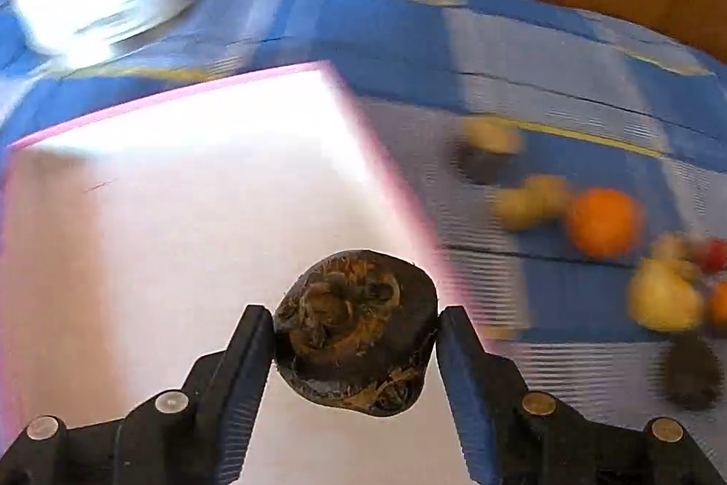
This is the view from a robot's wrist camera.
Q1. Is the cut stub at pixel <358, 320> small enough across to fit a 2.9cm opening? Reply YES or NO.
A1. NO

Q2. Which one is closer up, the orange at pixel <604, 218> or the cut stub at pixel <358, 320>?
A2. the cut stub

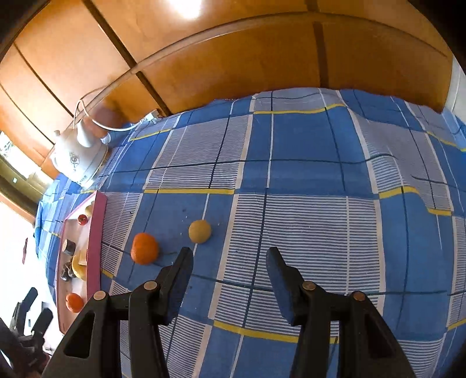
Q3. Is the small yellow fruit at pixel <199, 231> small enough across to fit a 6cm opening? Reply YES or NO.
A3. YES

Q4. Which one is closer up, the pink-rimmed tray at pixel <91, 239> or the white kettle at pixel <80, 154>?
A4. the pink-rimmed tray

